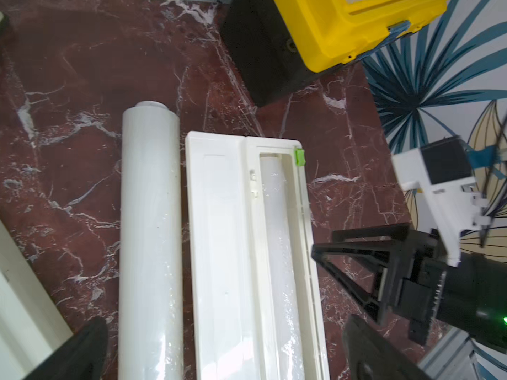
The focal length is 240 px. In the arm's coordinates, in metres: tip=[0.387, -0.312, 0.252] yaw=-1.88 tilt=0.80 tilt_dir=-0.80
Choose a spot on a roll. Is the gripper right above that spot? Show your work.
Roll: at (150, 268)
Going straight down, the gripper lands at: (152, 276)
Gap right in the picture ≈ -0.003 m
Gap up in the picture ≈ 0.009 m
Picture right, in the arm's axes = (cos(yaw), sin(yaw)) = (cos(-1.88), sin(-1.88)) = (-0.304, -0.953)
Picture up, in the arm's axes = (-sin(yaw), cos(yaw)) = (0.953, -0.304)
Move = gap right · picture right + gap up · picture up = -0.003 · (-0.304, -0.953) + 0.009 · (0.953, -0.304) = (0.009, 0.000) m
New position = tip + move = (0.387, -0.312) + (0.009, 0.000) = (0.396, -0.312) m
Distance to move = √(0.009² + 0.000²) = 0.009 m
Lined up (within 0.02 m)? 0.009 < 0.02, so yes
